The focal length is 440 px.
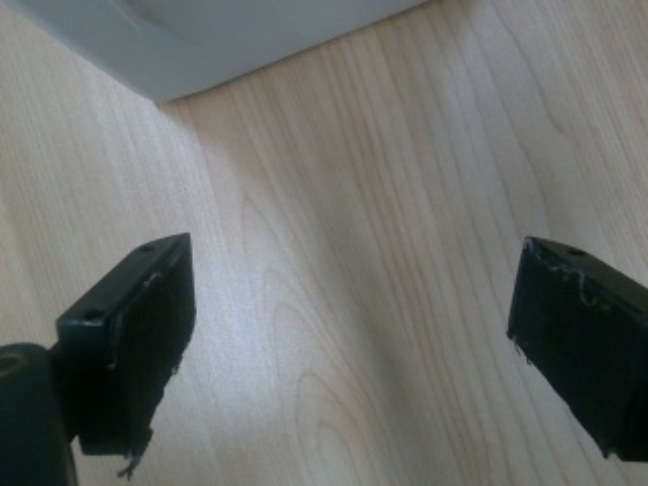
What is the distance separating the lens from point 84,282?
18.1cm

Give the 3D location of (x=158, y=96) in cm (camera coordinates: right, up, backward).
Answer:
(-6.4, 5.7, -16.8)

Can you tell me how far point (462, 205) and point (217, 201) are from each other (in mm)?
98

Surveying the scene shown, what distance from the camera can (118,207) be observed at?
0.181m

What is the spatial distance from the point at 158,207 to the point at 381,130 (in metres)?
0.096

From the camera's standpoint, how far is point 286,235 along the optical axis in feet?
0.580

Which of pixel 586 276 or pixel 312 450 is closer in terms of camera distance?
pixel 586 276

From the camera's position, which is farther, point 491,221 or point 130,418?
point 491,221

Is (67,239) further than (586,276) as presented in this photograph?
Yes

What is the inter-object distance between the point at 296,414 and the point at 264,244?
0.069 metres

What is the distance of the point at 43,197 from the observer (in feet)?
0.598

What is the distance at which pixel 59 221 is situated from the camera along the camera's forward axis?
18.2 cm

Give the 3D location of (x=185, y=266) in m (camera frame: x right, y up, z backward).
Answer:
(-0.030, -0.005, -0.094)

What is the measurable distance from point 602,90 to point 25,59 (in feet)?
0.781

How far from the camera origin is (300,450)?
17.5 centimetres

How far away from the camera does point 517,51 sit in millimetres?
174

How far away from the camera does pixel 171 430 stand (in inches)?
6.97

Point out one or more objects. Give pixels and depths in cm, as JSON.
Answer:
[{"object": "bin", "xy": [207, 41], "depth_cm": 14.1}]
